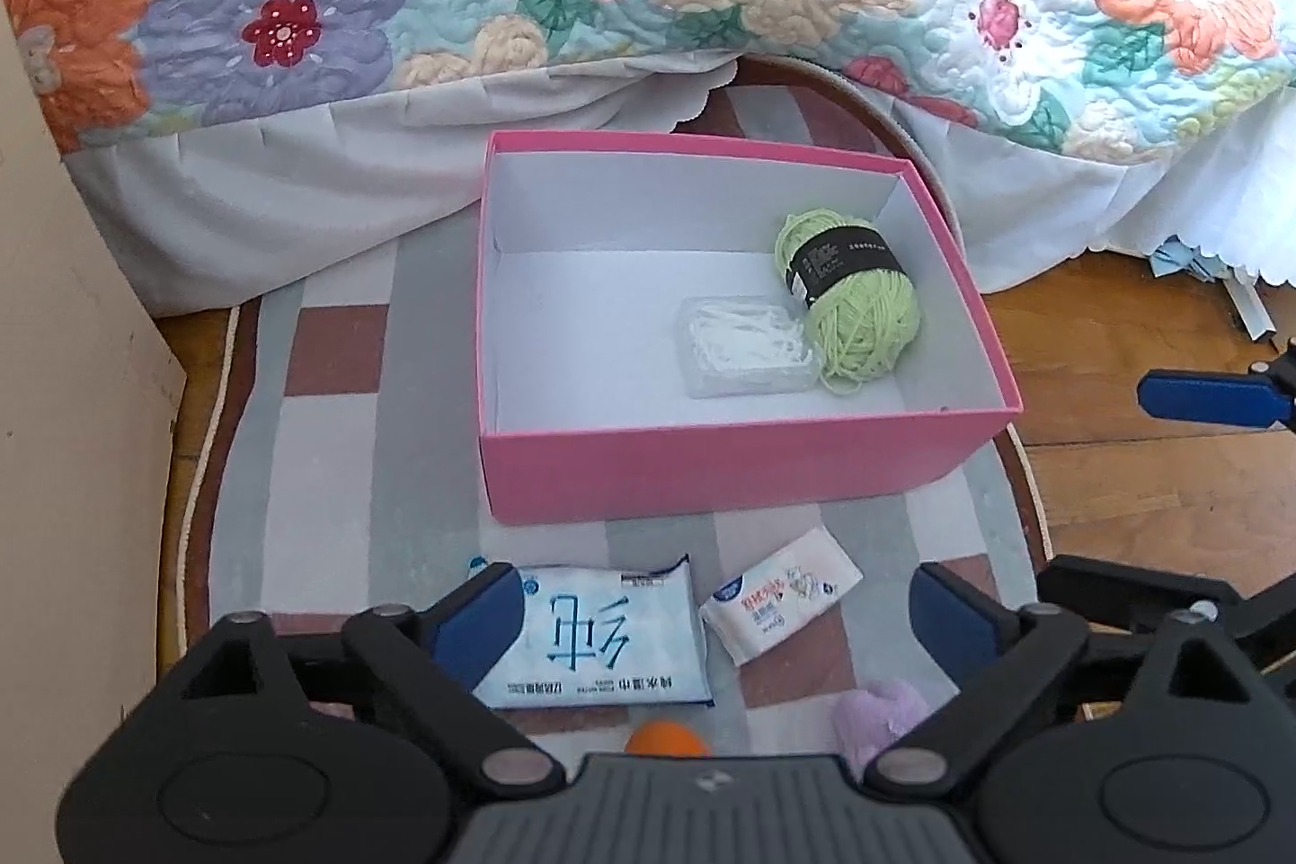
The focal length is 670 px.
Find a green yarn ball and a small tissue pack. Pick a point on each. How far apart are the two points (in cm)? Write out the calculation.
Green yarn ball: pixel (853, 298), depth ≈ 41.4 cm
Small tissue pack: pixel (781, 594), depth ≈ 35.5 cm
Difference across the image ≈ 17.9 cm
Depth difference = 41.4 − 35.5 = 5.9 cm
Distance = √(difference across the image² + depth difference²) = √(17.9² + 5.9²) = 18.8 cm
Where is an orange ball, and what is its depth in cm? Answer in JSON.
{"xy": [666, 740], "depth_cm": 29.2}
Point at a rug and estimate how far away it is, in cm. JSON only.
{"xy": [345, 419], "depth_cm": 36.4}
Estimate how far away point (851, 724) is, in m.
0.326
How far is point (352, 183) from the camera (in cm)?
37.0
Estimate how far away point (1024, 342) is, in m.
0.543
